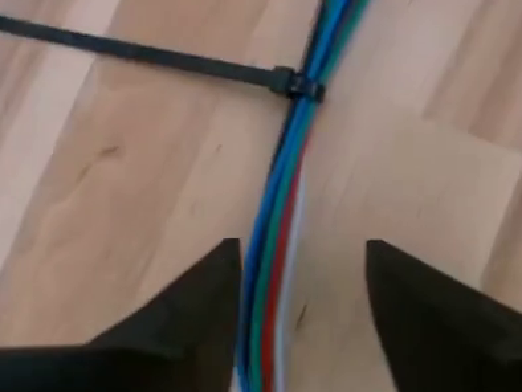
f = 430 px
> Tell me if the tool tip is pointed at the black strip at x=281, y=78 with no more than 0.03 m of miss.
No.
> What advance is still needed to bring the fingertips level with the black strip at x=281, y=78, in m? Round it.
0.03 m.
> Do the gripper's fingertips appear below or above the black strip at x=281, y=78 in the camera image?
Below.
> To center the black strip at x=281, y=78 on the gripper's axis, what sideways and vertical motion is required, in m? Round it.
Left 0.01 m / up 0.04 m.
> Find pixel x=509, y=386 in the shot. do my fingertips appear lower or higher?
Higher.
